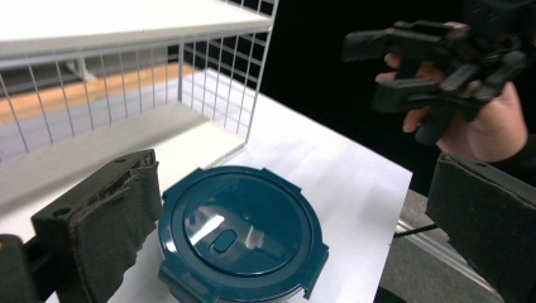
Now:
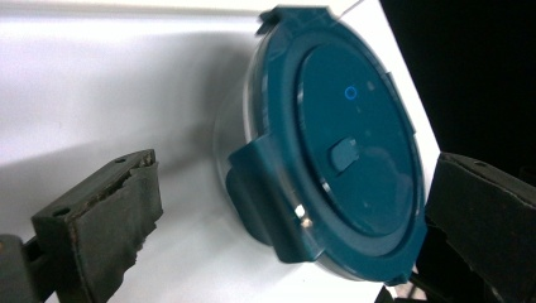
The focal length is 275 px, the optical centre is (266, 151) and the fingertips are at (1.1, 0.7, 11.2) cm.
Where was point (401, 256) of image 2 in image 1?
[295, 275]
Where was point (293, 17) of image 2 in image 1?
[176, 189]
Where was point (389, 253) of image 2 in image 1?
[290, 276]
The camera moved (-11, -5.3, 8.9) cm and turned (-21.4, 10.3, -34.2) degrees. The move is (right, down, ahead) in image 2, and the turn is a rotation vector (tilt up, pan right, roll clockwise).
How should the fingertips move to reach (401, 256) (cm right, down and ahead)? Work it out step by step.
Match in image 1: (295, 275)
Lens distortion: small
Corrected for the turn = (295, 275) rotated by (21.4, -10.3, 34.2) degrees = (207, 152)
Shift in x = 207 - 401 = -194 px
Pixels from centre = 207 - 266 = -59 px
Depth = (focal length · move right - pixels from centre · move ahead) / shift = (275 · (-11) - (-59) · 8.9) / (-194) = (-3025 - (-525.1)) / (-194) = -2499.9 / (-194) = 12.9 cm
Right of the camera = (x - centre x) · depth / focal length = (401 - 266) · 12.9 / 275 = 6.3 cm
Down from the camera = (y - centre y) · depth / focal length = (256 - 151) · 12.9 / 275 = 4.9 cm
Offset = (right, down, depth) - fingertips = (6.3, 4.9, 12.9) - (1.1, 0.7, 11.2) = (5.2, 4.2, 1.7) cm
Between the fingers? no
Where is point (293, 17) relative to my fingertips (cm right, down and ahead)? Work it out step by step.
Match in image 1: (176, 189)
Lens distortion: small
Corrected for the turn = (176, 189) rotated by (21.4, -10.3, 34.2) degrees = (138, 7)
Shift in x = 138 - 293 = -155 px
Pixels from centre = 138 - 266 = -128 px
Depth = (focal length · move right - pixels from centre · move ahead) / shift = (275 · (-11) - (-128) · 8.9) / (-155) = (-3025 - (-1139.2)) / (-155) = -1885.8 / (-155) = 12.2 cm
Right of the camera = (x - centre x) · depth / focal length = (293 - 266) · 12.2 / 275 = 1.2 cm
Down from the camera = (y - centre y) · depth / focal length = (17 - 151) · 12.2 / 275 = -5.9 cm
Offset = (right, down, depth) - fingertips = (1.2, -5.9, 12.2) - (1.1, 0.7, 11.2) = (0.1, -6.6, 1.0) cm
Between the fingers? no
